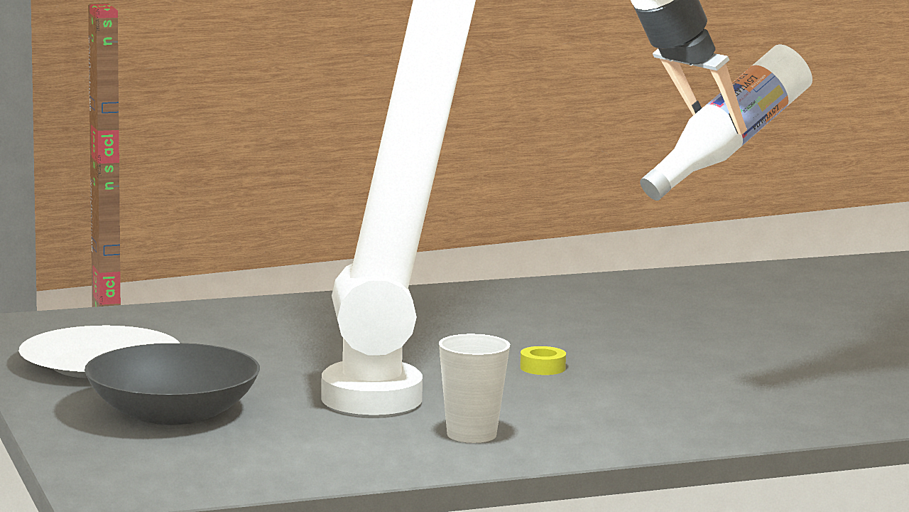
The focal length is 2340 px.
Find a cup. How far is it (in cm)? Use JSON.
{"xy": [473, 385], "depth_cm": 246.6}
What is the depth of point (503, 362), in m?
2.476
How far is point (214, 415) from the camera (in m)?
2.524
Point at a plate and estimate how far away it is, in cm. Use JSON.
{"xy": [84, 345], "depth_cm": 277.4}
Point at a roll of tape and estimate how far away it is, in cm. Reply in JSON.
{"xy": [542, 360], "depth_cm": 272.6}
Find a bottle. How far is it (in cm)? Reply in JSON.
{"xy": [716, 123], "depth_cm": 255.0}
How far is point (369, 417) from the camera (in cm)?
256.5
